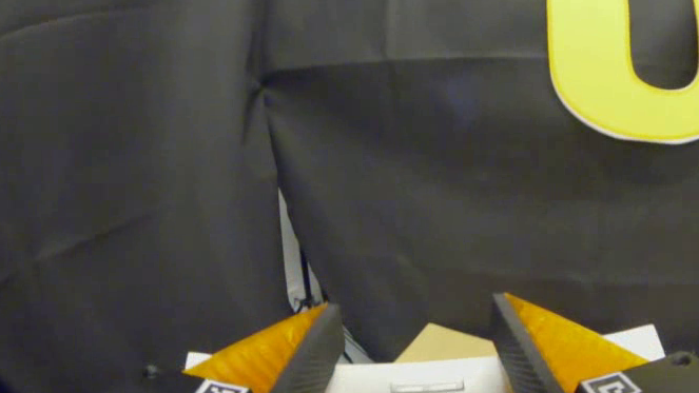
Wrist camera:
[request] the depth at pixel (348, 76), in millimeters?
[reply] 589
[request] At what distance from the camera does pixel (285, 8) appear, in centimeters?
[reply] 60.2
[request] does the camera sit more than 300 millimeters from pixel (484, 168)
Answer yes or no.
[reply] yes
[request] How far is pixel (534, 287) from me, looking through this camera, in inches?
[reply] 20.4
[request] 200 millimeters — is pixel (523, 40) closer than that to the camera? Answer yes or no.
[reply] no
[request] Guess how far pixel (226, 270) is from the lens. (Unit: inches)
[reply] 26.7
